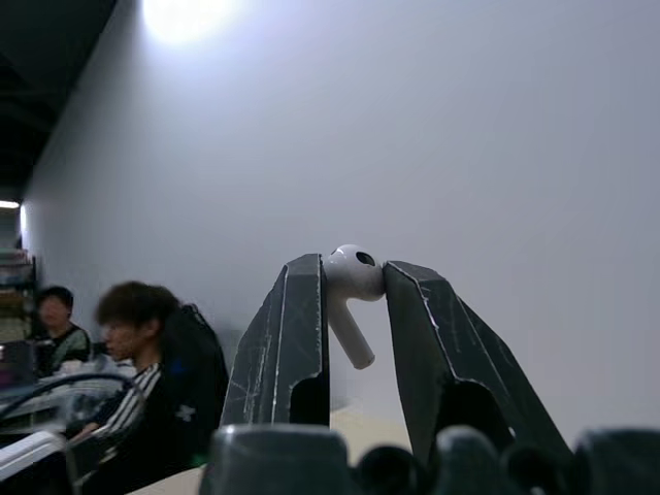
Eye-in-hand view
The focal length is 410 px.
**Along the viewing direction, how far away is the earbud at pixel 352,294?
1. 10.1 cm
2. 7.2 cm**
1

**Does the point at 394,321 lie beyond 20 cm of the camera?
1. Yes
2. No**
2

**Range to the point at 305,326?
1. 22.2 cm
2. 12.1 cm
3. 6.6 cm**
3

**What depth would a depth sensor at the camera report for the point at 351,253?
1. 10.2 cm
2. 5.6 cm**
1

